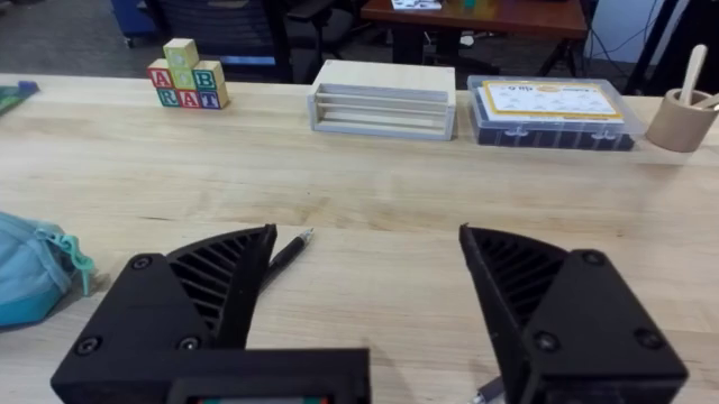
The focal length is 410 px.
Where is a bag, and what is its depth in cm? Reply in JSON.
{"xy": [43, 259], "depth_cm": 31.1}
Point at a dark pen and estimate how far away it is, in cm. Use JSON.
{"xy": [293, 250], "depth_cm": 37.1}
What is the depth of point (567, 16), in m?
1.453
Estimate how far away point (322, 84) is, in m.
0.535
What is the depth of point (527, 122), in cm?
49.2
